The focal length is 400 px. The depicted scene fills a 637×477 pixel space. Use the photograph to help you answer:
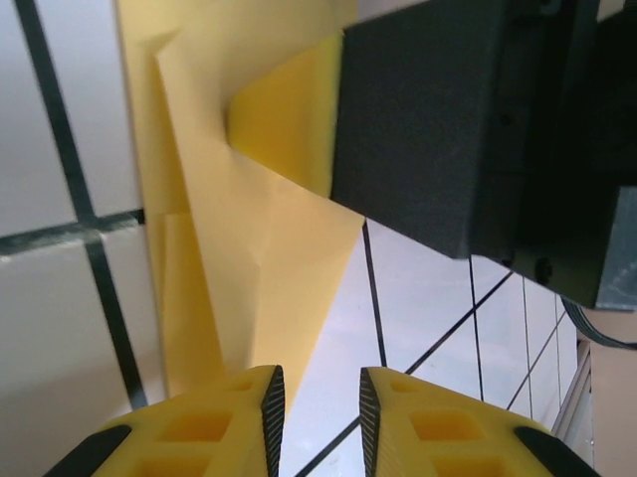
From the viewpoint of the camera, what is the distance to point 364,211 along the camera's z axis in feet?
0.286

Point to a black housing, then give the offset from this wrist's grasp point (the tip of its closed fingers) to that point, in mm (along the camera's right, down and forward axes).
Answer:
(438, 119), offset (24, -59, -13)

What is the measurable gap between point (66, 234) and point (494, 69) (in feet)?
0.314

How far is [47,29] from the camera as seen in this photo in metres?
0.081

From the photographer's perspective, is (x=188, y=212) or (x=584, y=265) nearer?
(x=584, y=265)

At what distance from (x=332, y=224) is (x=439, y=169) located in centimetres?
6.8

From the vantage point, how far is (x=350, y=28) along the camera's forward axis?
0.081 meters

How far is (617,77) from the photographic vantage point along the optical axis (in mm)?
78

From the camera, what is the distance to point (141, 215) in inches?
3.79

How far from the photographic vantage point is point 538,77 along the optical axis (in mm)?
90

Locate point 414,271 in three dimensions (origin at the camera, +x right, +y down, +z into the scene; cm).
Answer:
(4.8, 1.5, 19.2)

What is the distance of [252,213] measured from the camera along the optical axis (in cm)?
12.0

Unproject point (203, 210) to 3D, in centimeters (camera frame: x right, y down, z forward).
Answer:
(-3.1, -0.8, 10.8)

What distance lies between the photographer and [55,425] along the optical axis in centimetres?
8.4

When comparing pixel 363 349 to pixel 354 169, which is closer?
pixel 354 169

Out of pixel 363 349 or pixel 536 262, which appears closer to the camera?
pixel 536 262
